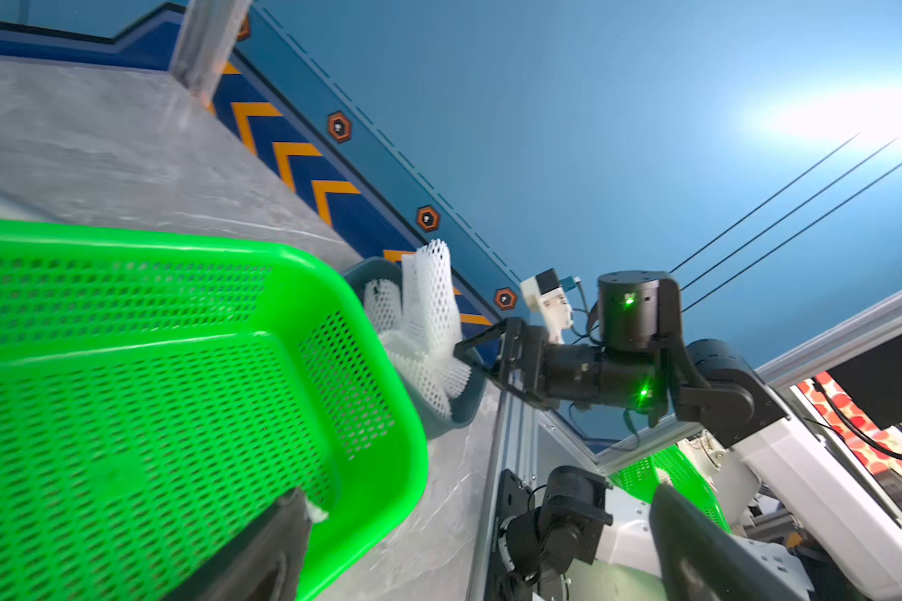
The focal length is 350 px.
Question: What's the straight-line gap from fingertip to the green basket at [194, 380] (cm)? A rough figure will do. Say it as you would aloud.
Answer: Thirty-four centimetres

